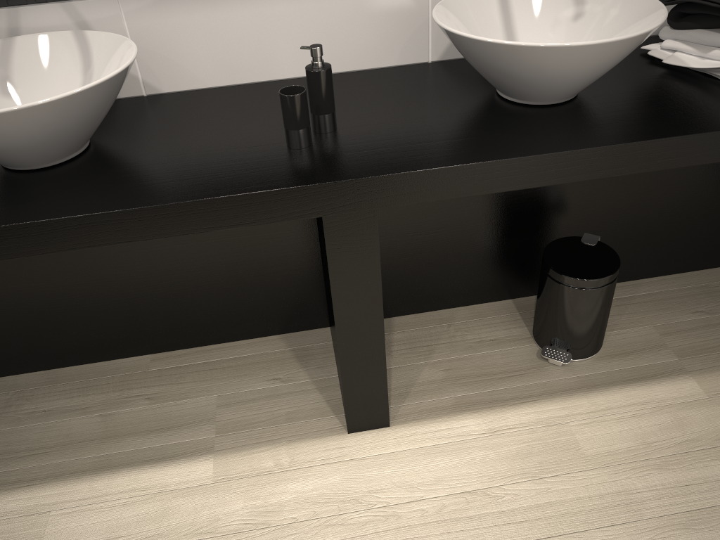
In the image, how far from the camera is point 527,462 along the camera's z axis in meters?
1.72

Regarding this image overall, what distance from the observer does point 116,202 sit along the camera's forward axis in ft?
4.36

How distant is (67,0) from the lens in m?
1.66

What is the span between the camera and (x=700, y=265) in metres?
2.32

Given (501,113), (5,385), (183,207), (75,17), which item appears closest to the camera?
(183,207)

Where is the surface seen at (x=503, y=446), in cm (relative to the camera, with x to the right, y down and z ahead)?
(41, 56, 177)

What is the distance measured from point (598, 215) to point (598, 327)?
405 mm

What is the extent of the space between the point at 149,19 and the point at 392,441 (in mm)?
1369

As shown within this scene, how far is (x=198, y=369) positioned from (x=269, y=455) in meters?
0.45

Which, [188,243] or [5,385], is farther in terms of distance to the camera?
[5,385]

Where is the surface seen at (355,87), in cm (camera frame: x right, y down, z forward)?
(-1, -46, 178)

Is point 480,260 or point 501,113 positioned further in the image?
point 480,260

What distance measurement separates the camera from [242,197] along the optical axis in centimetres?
133

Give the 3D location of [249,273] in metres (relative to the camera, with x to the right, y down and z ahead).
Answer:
(-0.36, 0.08, 2.03)

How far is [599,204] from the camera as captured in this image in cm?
209

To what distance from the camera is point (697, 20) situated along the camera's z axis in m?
1.73

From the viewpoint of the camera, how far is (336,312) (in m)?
1.56

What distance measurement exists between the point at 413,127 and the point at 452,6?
0.40m

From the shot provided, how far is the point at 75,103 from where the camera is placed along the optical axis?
1315 mm

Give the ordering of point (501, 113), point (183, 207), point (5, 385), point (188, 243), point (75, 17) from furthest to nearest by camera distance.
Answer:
1. point (5, 385)
2. point (188, 243)
3. point (75, 17)
4. point (501, 113)
5. point (183, 207)

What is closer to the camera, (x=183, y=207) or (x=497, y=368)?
(x=183, y=207)

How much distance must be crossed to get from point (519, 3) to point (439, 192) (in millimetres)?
727

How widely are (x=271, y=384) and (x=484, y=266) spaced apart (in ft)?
2.70
